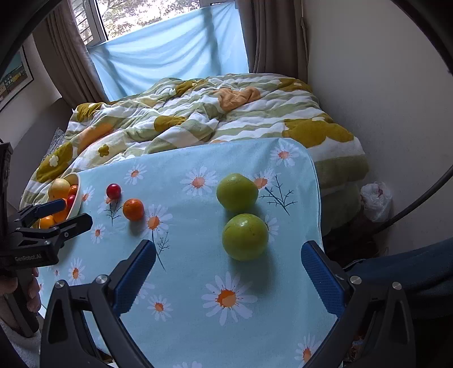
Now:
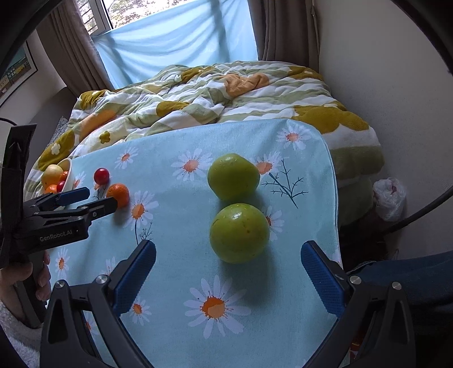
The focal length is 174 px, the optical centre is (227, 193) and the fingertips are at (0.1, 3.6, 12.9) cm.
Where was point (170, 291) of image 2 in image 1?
[189, 288]
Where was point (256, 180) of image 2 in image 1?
[256, 194]
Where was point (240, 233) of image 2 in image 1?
[248, 237]
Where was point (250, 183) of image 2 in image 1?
[251, 197]
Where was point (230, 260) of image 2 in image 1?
[240, 258]
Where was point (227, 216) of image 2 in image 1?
[236, 224]
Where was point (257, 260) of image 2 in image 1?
[260, 258]
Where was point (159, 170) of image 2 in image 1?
[170, 186]
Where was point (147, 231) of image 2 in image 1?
[164, 240]
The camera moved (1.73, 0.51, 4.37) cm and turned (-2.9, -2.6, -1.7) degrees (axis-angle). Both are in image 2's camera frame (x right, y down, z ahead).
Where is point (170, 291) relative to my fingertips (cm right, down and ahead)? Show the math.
Match in image 1: (189, 288)
Lens distortion: too large to triangulate
Estimated depth ≈ 15.4 cm
Right of the camera ≈ -5.8 cm
Down from the camera ≈ 10.1 cm
Offset = (right, down, depth) - fingertips = (-5.8, 10.1, 15.4) - (0.1, 3.6, 12.9) = (-5.9, 6.5, 2.5) cm
Is that point where the fingertips would close? no
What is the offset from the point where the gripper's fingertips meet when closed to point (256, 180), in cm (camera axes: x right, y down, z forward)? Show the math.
Match in image 1: (256, 194)
Lens distortion: small
Without the rotation = (256, 194) rotated by (2.9, 2.6, 1.7) degrees = (264, 186)
Shift in x = 264 - 256 = 8 px, too small to triangulate
Estimated depth ≈ 16.9 cm
Right of the camera = (x - centre x) · depth / focal length = (256 - 227) · 16.9 / 174 = 2.8 cm
Down from the camera = (y - centre y) · depth / focal length = (180 - 193) · 16.9 / 174 = -1.3 cm
Offset = (right, down, depth) - fingertips = (2.8, -1.3, 16.9) - (0.1, 3.6, 12.9) = (2.7, -4.9, 4.0) cm
Is that point where the fingertips would close? no
